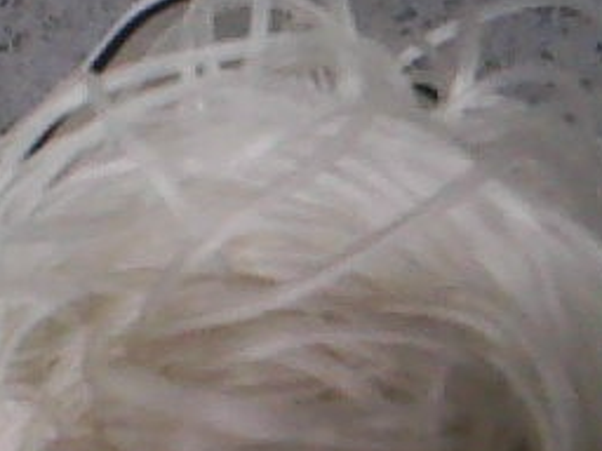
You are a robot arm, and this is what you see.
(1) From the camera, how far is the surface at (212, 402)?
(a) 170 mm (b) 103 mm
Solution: b
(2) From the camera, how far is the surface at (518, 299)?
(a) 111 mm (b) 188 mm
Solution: a
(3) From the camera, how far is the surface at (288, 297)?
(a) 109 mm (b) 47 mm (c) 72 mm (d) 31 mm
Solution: a
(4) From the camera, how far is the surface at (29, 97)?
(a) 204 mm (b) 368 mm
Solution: a
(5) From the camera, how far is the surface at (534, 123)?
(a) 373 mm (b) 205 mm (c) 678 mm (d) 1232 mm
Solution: b
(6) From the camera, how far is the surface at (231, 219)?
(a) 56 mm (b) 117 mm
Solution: b
